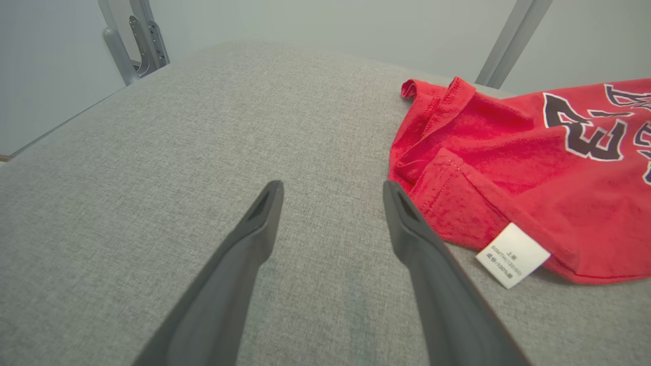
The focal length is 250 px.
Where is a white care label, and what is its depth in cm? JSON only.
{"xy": [514, 254], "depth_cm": 14.1}
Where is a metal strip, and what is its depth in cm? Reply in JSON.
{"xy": [498, 62], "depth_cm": 59.4}
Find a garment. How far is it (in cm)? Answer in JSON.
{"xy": [532, 160], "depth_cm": 19.5}
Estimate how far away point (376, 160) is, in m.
0.201
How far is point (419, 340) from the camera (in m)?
0.124
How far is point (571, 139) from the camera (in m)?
0.196
